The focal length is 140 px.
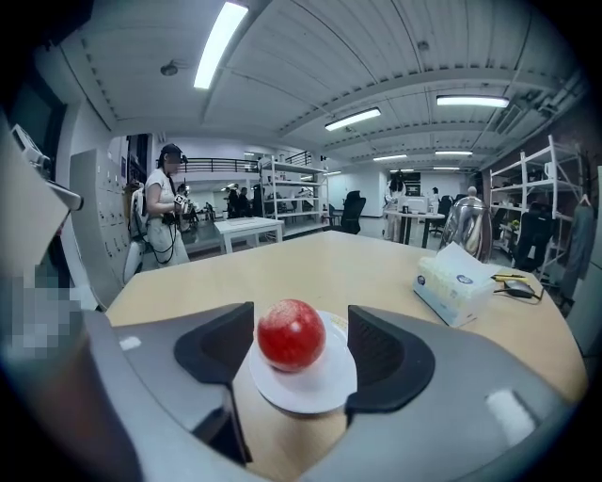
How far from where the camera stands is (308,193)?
12.613ft

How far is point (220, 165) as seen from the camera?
611.8 centimetres

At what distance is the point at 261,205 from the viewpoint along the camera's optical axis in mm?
3491

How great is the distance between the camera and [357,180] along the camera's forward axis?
4.893 metres

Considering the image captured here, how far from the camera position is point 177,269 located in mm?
396

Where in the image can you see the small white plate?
[315, 394]

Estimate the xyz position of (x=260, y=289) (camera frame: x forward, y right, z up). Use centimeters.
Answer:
(31.3, -9.9, -12.2)

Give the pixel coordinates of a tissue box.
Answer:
(458, 281)

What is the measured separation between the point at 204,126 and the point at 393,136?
439.4cm

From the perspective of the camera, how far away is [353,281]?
323 mm

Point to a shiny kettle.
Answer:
[466,226]

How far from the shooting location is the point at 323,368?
0.127 metres

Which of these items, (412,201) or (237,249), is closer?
(412,201)

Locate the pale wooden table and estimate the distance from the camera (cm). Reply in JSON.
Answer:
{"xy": [329, 264], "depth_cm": 42.5}

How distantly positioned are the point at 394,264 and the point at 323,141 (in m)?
4.663

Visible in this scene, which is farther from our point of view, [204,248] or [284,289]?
[204,248]

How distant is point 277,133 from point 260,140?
18.68 inches

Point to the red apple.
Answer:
[292,334]

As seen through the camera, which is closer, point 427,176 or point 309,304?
point 309,304

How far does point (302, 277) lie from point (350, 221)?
79.36 inches

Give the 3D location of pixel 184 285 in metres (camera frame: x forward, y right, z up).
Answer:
(0.310, -0.319, -0.132)

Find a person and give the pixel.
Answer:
(159, 212)

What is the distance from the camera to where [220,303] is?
257 millimetres
